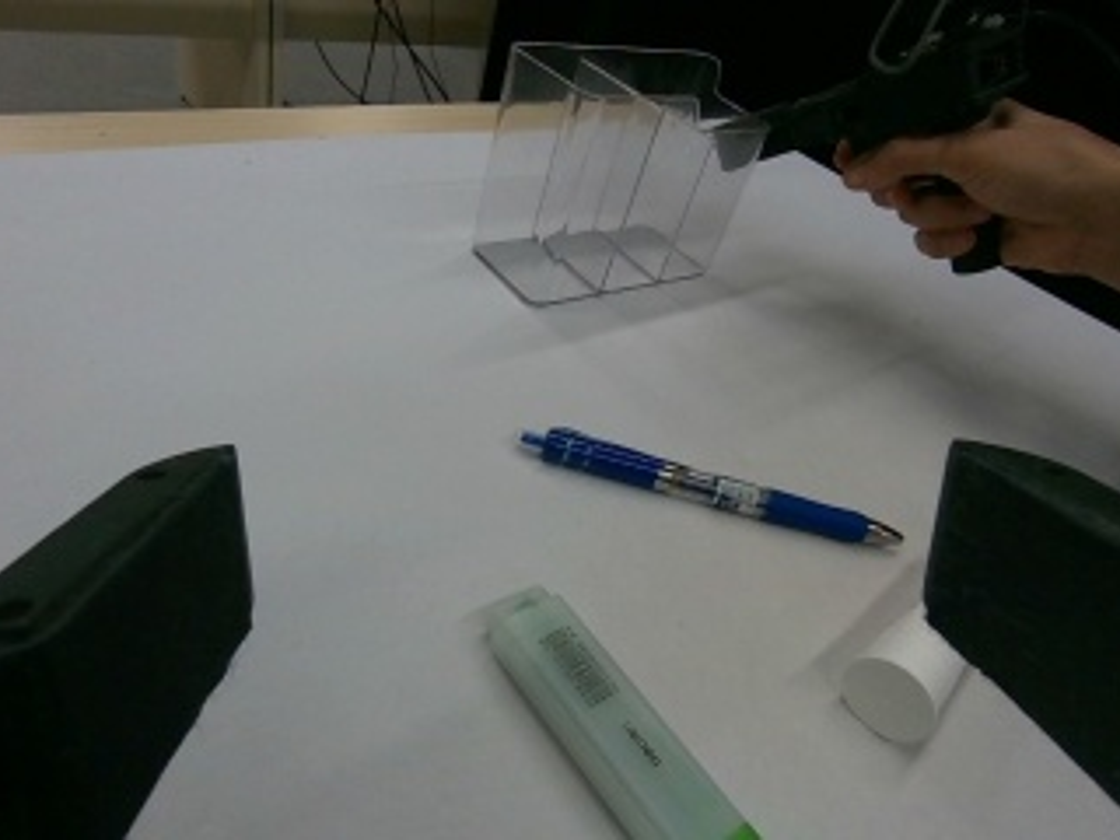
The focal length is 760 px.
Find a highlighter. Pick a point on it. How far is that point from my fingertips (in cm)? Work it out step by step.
Where the fingertips would meet: pixel (593, 471), depth: about 11.4 cm
Highlighter: pixel (656, 785), depth: about 18.2 cm
Forward = object depth - fingertip depth = 18.2 - 11.4 = 6.8 cm
Right of the fingertips: about 2.1 cm
Down from the fingertips: about 8.0 cm
Straight-line distance = sqrt(forward^2 + right^2 + down^2) = sqrt(6.8^2 + 2.1^2 + 8.0^2) = 10.7 cm
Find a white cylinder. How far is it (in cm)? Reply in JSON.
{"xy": [901, 677], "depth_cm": 21.4}
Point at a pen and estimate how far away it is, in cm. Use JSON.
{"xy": [568, 446], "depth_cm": 28.0}
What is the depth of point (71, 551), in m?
0.064
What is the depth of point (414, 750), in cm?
19.0
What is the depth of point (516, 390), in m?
0.312
